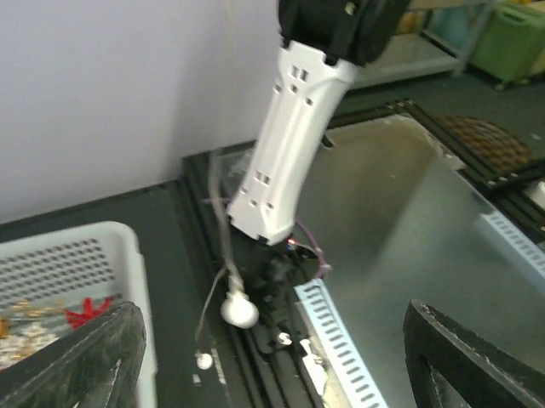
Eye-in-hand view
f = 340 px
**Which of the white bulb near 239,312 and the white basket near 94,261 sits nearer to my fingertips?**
white bulb

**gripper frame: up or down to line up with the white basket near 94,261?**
down

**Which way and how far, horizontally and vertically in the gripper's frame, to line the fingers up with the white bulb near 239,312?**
left: 1.9 inches, then down: 9.4 inches

